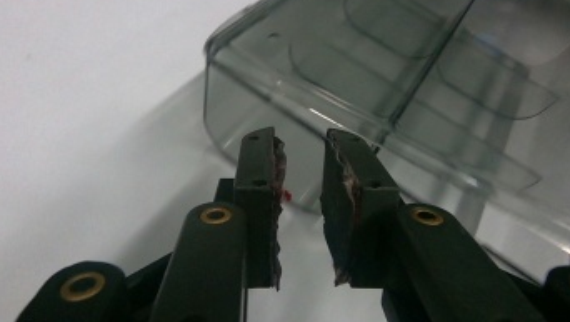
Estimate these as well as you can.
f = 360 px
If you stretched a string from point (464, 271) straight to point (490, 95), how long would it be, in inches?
7.1 in.
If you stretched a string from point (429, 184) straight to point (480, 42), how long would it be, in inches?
4.8 in.
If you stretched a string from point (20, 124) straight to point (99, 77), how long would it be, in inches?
1.4 in.
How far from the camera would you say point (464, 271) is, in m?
0.059 m.
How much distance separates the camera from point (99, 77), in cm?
15.4 cm.
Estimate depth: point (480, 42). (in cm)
22.9 cm.
